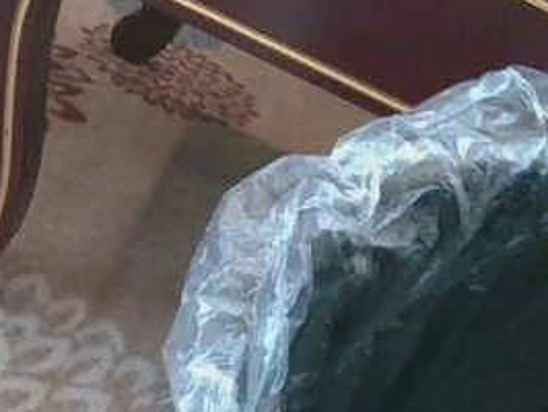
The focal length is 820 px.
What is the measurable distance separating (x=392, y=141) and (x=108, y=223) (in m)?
0.691

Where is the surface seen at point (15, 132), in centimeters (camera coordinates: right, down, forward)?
(-19.4, -5.6, 60.3)

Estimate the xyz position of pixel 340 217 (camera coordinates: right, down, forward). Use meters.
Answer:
(0.016, 0.003, 0.207)

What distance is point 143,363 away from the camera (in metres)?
0.717

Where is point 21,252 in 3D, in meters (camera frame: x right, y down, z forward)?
(-0.245, 0.044, 0.770)

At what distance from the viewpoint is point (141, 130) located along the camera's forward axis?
3.639 ft

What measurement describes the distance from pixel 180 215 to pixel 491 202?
0.758 metres

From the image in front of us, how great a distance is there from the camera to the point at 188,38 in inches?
59.27

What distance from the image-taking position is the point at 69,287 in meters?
0.758

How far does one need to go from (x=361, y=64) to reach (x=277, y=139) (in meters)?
0.750

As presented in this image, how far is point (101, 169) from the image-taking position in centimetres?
97.2

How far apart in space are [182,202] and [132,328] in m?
0.269

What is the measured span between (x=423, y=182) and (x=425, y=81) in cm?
34.3

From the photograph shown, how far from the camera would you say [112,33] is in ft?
4.271

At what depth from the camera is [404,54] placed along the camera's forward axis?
542mm

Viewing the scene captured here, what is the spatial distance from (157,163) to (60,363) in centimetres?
42.9

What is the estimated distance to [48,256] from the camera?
0.783 m

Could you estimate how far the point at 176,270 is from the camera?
86.7cm
